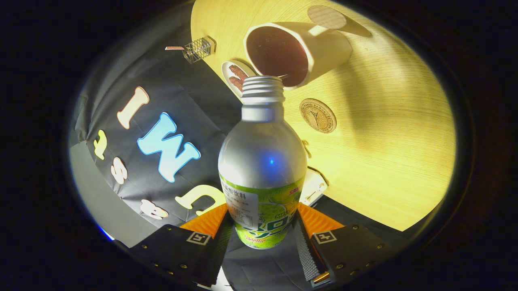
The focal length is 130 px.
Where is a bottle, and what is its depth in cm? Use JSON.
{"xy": [262, 169], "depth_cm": 7.2}
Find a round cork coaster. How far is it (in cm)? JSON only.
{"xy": [318, 115], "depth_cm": 25.8}
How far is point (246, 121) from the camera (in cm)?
8.2
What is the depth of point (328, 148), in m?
0.32
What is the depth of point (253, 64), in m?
0.10
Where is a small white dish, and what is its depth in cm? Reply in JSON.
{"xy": [229, 74], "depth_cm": 37.1}
